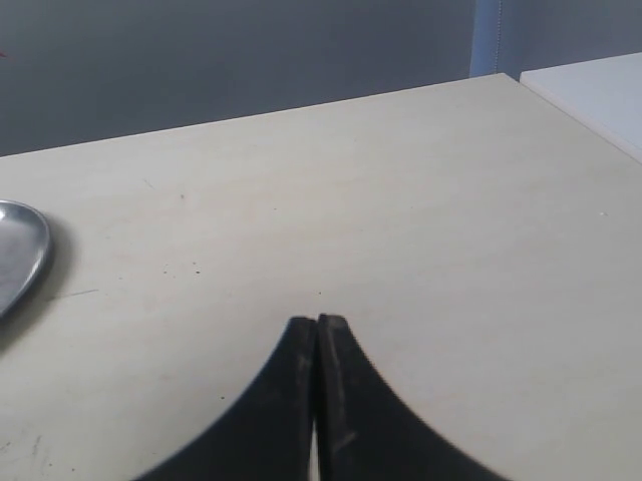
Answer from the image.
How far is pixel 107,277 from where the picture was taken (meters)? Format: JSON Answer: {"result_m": 0.418}
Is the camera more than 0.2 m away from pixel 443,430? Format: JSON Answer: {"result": true}
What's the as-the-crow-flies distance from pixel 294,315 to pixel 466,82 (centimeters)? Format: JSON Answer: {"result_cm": 44.1}
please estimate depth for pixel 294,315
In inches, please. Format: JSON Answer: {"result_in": 14.0}
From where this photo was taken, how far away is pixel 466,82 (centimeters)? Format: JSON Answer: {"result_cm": 65.3}
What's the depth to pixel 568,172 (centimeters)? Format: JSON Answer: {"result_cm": 45.8}
